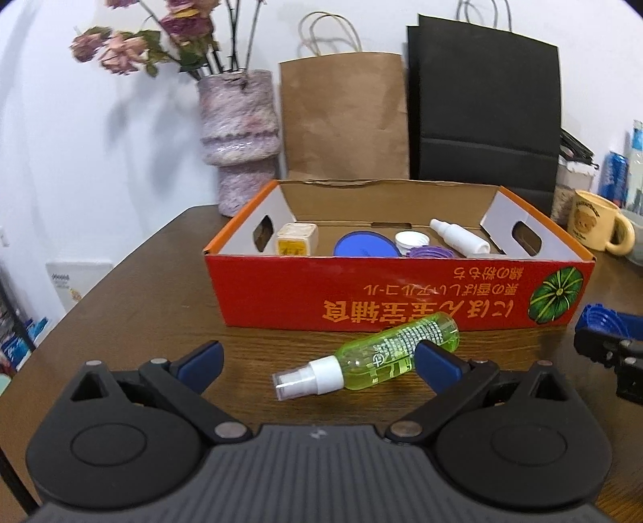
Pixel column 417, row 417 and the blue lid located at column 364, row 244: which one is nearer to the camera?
pixel column 417, row 417

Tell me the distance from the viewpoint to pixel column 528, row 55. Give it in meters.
approx. 0.287 m

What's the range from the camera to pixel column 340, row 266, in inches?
approx. 7.9 in

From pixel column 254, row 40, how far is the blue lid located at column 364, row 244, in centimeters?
approx. 44.8 cm

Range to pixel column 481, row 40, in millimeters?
approx. 299 mm

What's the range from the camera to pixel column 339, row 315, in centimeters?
approx. 22.4 cm

